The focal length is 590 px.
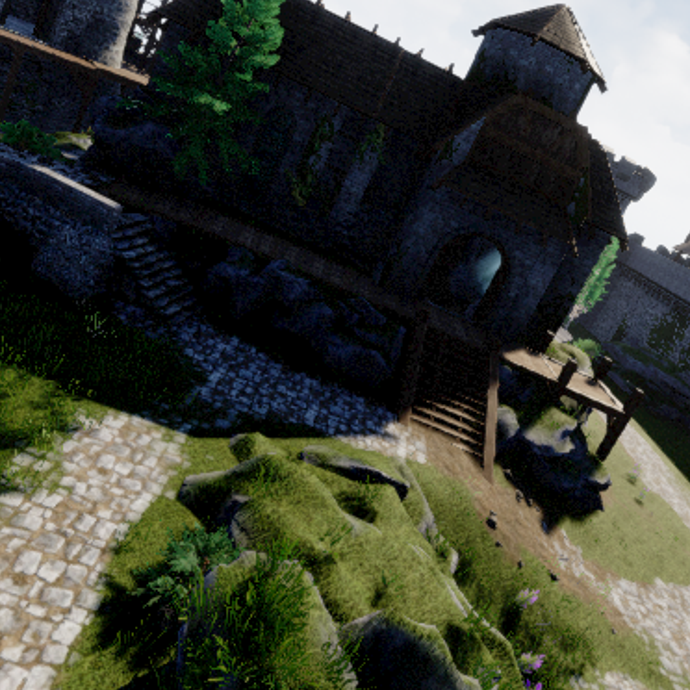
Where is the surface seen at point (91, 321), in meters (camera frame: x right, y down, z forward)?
(-6.60, -0.74, 16.35)

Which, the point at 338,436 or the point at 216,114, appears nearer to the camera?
the point at 338,436

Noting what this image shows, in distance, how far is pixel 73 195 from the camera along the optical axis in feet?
55.6

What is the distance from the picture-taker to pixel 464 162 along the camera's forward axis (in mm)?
21654

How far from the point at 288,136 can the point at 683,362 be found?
3948cm

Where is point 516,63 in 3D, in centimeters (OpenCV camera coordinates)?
(739, -1209, 2355)

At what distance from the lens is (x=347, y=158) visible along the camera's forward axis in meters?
24.8

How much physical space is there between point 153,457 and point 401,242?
44.7 feet

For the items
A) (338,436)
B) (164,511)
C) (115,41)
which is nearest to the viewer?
(164,511)

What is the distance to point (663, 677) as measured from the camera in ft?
54.7

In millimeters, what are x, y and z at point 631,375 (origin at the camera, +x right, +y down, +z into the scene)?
(22074, 2191, 44507)

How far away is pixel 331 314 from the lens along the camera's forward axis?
64.8ft

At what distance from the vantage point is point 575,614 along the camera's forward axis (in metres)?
17.3

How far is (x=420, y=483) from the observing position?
16.5 meters

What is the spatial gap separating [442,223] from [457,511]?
11.1m

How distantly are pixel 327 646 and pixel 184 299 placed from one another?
13.3m

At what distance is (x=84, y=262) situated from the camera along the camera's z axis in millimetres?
16938

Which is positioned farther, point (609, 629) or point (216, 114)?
point (216, 114)

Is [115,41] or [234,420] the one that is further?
[115,41]

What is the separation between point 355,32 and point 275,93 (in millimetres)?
4445

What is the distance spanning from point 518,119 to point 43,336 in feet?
56.5

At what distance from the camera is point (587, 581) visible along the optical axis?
57.1 feet

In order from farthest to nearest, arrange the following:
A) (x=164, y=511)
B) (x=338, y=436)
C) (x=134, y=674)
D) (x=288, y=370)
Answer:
(x=288, y=370) > (x=338, y=436) > (x=164, y=511) > (x=134, y=674)
